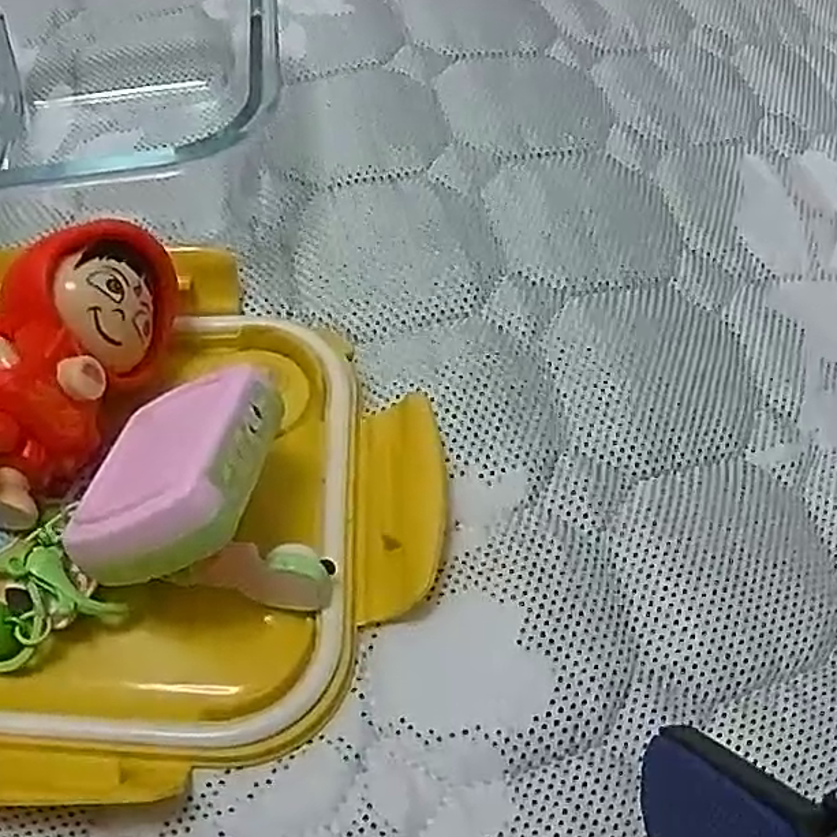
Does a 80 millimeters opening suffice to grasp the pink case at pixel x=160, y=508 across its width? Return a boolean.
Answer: True
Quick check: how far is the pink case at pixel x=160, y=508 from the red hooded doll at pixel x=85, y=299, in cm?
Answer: 7 centimeters.
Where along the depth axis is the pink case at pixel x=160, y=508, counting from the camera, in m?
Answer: 0.22 meters.
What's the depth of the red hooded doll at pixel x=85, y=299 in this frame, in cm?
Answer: 26 centimeters.
